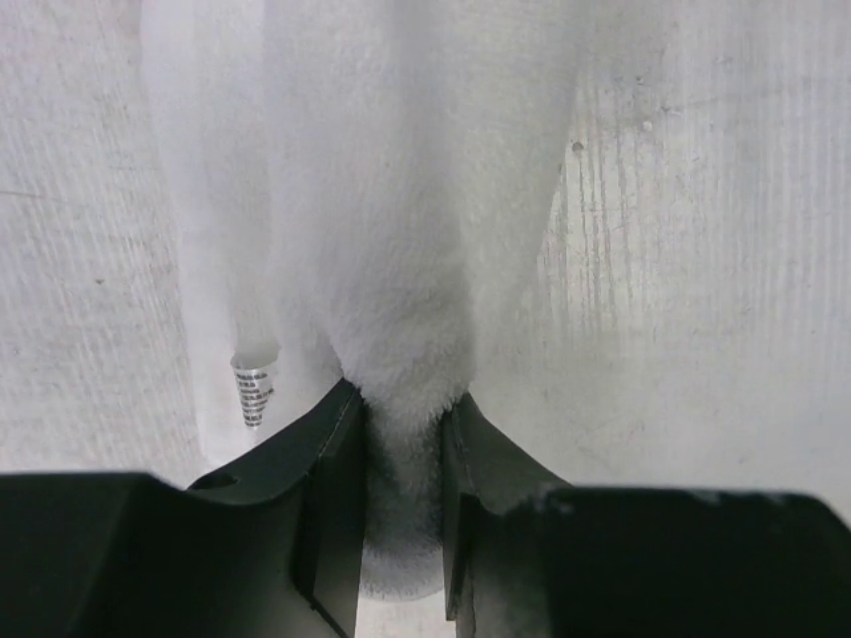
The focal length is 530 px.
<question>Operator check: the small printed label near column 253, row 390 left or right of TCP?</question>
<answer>left</answer>
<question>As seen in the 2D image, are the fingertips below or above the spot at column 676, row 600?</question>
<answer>above</answer>
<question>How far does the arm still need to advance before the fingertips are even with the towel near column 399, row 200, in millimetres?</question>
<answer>~20 mm</answer>
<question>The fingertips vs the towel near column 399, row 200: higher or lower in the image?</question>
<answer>lower</answer>
